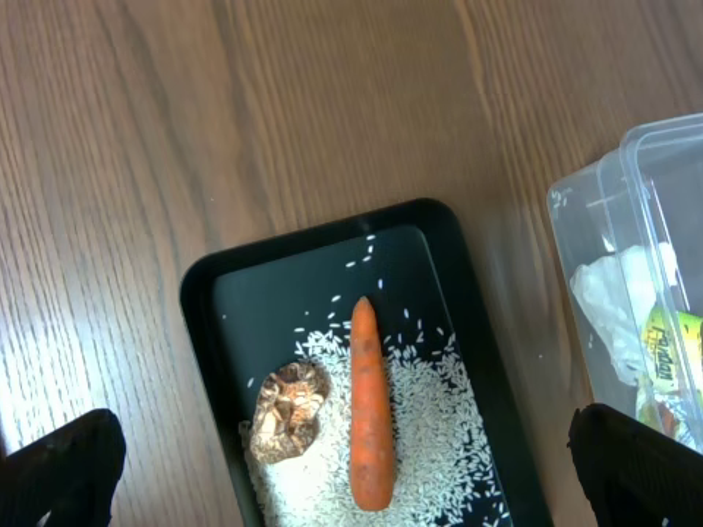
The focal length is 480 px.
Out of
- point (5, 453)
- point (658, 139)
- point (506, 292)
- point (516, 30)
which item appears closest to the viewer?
point (5, 453)

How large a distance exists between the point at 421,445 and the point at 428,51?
300 millimetres

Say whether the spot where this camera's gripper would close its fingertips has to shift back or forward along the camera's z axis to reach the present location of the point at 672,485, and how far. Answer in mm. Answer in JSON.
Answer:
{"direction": "back", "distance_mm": 27}

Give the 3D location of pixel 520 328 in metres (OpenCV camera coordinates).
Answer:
(0.131, 0.051, 0.369)

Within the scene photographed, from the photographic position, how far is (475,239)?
36.9 cm

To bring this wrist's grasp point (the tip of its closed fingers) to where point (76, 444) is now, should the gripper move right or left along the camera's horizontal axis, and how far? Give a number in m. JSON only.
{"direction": "left", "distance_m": 0.045}

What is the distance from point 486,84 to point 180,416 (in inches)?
13.37

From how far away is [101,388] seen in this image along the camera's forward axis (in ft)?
0.969

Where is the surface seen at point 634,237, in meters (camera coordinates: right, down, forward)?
(0.184, -0.017, 0.309)

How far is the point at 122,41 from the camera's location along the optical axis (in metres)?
0.321

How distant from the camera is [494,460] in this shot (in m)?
0.350

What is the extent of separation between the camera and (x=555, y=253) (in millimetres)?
385

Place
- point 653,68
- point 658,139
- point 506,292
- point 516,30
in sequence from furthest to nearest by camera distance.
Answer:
point 653,68
point 516,30
point 506,292
point 658,139

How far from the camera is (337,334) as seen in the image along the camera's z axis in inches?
13.05

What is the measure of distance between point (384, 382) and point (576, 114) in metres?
0.281

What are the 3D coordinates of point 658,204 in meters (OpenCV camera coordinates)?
(0.264, -0.051, 0.408)

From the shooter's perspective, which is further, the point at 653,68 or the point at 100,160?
the point at 653,68

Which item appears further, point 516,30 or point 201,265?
point 516,30

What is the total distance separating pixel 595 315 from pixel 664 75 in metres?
0.246

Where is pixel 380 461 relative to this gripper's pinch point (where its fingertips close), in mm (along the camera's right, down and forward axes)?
(20, 92, 206)

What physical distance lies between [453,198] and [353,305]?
0.115 m

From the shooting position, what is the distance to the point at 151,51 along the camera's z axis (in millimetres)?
325

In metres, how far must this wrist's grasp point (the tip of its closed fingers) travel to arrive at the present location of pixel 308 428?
0.223

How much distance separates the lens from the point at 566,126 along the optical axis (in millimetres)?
401

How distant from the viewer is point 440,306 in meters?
0.352

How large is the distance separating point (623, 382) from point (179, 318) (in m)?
0.319

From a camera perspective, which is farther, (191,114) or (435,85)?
(435,85)
